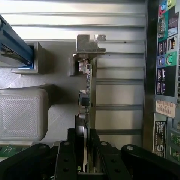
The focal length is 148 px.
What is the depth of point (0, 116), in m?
0.077
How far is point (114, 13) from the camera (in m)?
0.219
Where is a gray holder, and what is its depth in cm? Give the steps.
Pixel: (17, 114)
Endpoints: (20, 140), (21, 88)
Size in pixels = sqrt((21 - 20)^2 + (140 - 88)^2) = 52 px
Real size ≈ 2.8 cm
Depth = focal length * real size / size in pixels = 148 * 2.8 / 52 = 8.0 cm
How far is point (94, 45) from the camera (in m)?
0.096
